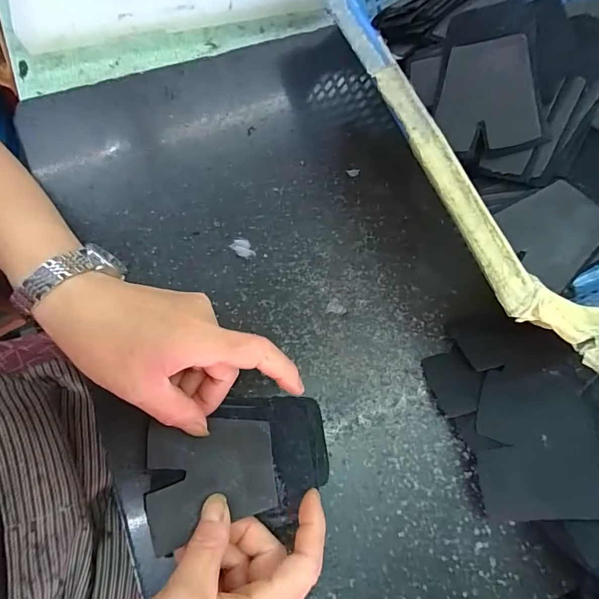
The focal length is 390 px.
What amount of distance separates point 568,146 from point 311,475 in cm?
30.1

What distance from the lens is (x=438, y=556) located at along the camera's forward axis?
0.833 ft

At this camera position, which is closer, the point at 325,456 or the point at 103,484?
the point at 325,456

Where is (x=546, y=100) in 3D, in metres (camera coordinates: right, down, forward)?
(0.186, -0.150, 0.294)

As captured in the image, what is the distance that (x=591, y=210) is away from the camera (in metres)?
0.284

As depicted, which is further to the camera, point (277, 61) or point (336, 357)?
point (277, 61)

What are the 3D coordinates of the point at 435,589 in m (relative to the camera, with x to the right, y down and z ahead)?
(0.086, 0.184, 0.249)

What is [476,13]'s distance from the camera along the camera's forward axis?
0.289 m

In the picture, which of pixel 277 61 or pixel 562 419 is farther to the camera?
pixel 277 61

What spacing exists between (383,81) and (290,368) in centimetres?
19.5

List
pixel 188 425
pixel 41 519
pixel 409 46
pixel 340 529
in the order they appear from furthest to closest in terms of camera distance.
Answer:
pixel 409 46, pixel 41 519, pixel 340 529, pixel 188 425

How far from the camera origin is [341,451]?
10.50 inches

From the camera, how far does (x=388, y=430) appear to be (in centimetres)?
27.3

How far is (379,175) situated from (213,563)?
0.965 ft

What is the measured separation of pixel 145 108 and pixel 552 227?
34.1 centimetres

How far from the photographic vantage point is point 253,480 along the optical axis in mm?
237

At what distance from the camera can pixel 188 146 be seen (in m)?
0.328

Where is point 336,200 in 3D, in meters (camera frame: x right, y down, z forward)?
(0.030, -0.081, 0.320)

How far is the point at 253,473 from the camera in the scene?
23.8 centimetres

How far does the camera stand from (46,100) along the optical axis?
327 millimetres

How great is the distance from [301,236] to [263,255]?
3.4 centimetres

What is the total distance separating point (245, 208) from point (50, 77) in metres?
0.247

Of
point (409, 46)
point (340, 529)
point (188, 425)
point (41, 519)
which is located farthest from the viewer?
point (409, 46)
